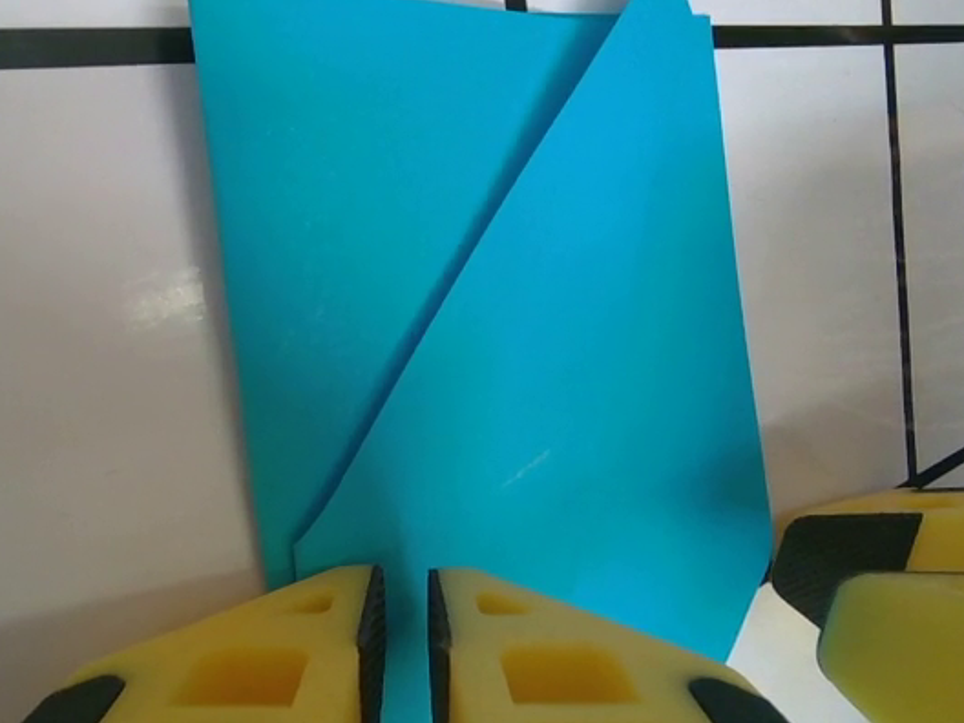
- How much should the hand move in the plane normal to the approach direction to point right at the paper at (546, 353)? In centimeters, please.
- Move 2.1 centimeters right and 2.2 centimeters up.
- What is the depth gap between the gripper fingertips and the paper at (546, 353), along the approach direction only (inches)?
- 1.1 inches along the approach axis.
